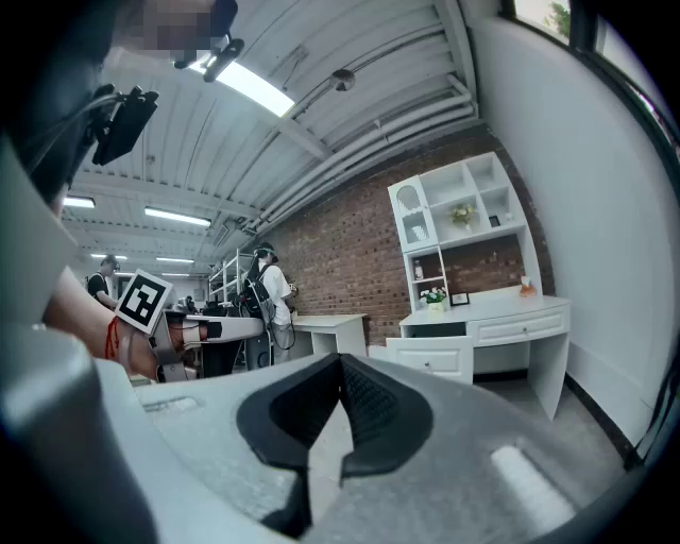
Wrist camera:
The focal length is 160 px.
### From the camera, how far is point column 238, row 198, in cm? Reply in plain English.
The camera sees point column 238, row 198 at a depth of 251.8 cm.

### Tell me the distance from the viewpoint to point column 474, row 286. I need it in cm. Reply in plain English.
In camera coordinates, point column 474, row 286 has a depth of 118.9 cm.

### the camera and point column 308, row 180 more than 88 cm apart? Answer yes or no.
yes

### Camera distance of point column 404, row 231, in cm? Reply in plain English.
Point column 404, row 231 has a depth from the camera of 128.5 cm.

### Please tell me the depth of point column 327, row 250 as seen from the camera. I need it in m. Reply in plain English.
From the lens, point column 327, row 250 is about 2.196 m away.

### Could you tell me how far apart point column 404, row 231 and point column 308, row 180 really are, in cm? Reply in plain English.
The real-world distance between point column 404, row 231 and point column 308, row 180 is approximately 145.3 cm.

